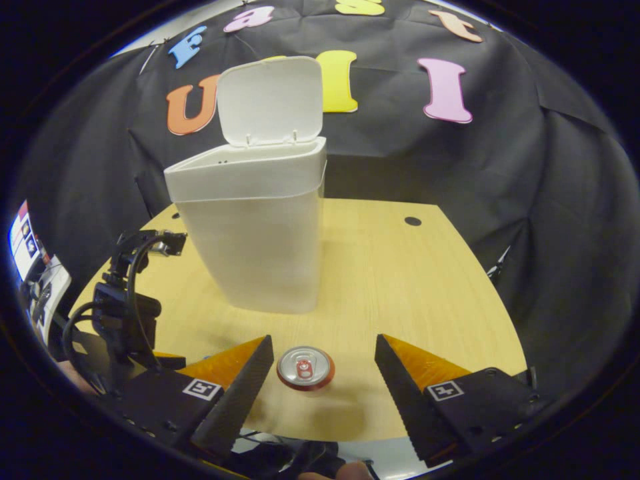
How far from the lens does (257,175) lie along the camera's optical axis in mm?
199

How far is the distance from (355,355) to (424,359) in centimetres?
23.8

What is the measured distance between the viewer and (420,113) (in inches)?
19.03

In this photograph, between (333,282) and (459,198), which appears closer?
(333,282)

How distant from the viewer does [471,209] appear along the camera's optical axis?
63.0cm

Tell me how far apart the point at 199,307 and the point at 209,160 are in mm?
323

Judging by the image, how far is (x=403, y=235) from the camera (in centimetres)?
55.2

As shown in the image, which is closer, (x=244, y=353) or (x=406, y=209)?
(x=244, y=353)

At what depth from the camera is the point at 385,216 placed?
0.636 meters

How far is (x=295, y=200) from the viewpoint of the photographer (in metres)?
0.224

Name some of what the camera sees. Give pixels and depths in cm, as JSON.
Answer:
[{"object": "white garbage bin", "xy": [255, 226], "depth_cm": 24.3}, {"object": "wooden table", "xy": [392, 287], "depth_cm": 40.9}]

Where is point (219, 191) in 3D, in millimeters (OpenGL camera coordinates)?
(-112, 62, -211)

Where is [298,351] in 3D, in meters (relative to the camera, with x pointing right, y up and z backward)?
(-0.025, -0.140, -0.207)

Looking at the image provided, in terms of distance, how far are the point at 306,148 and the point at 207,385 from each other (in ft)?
1.200

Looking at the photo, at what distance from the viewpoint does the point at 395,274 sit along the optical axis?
17.24 inches

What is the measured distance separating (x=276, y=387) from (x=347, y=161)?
0.691m

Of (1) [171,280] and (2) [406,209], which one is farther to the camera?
(2) [406,209]

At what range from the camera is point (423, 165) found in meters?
0.601
